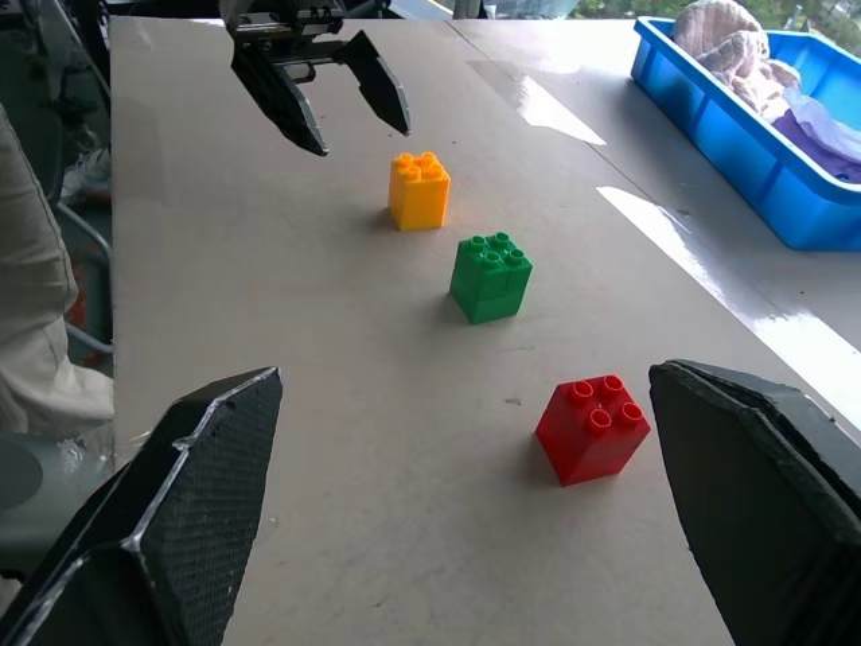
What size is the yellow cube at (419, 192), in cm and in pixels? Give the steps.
Actual size ≈ 4.5 cm
Edges: (419, 155), (419, 228)
Apparent size = 228 − 155 = 73 px
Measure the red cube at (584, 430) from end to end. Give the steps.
Actual size ≈ 4.6 cm
Edges: (545, 451), (636, 404)
Apparent size = √((636 − 545)² + (451 − 404)²) = 102 px
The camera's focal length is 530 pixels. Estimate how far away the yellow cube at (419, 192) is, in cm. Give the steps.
Depth = focal length × actual size ÷ apparent size = 530 × 4.5 ÷ 73 = 32.7 cm
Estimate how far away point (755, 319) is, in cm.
32.5
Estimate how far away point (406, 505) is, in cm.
21.7
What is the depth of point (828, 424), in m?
0.067
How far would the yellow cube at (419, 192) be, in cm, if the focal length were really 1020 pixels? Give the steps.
Depth = focal length × actual size ÷ apparent size = 1020 × 4.5 ÷ 73 = 62.9 cm
